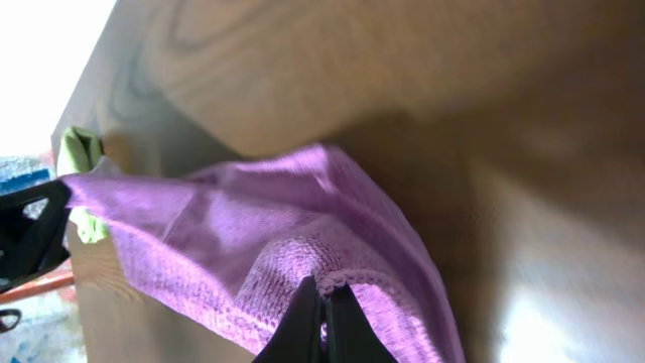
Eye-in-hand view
* **the spot at pixel (377, 155) depth estimate:** 15 centimetres
* **Euclidean the spot at pixel (392, 213)–the spot at pixel (377, 155):** 3 centimetres
* **estimated depth of the spot at pixel (617, 148):** 9 centimetres
* **closer to viewer the spot at pixel (392, 213) vs the spot at pixel (177, 192):** The spot at pixel (392, 213)
